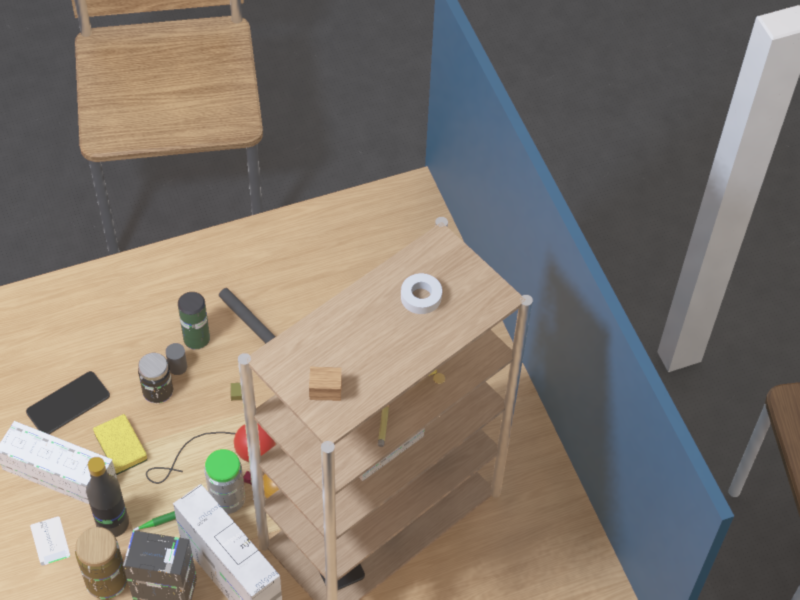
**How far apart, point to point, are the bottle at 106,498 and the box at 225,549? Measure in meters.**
Approximately 0.24 meters.

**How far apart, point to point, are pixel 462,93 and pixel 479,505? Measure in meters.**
Approximately 0.77 meters.

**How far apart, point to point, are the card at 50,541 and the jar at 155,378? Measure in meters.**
Approximately 0.35 meters.

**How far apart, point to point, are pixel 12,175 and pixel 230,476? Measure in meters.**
Approximately 1.82 meters.

